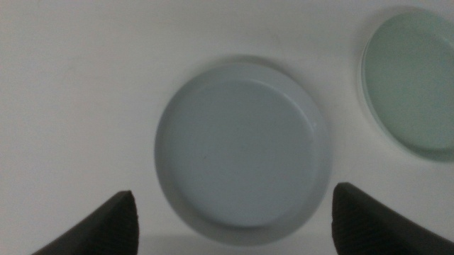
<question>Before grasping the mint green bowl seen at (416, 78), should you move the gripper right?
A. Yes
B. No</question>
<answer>A</answer>
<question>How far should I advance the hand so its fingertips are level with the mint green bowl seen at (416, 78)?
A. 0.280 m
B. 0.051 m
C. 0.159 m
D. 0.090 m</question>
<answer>A</answer>
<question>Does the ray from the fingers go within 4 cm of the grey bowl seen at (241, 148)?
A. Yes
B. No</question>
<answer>B</answer>
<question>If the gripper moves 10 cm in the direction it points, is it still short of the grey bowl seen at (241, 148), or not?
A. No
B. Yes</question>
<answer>B</answer>
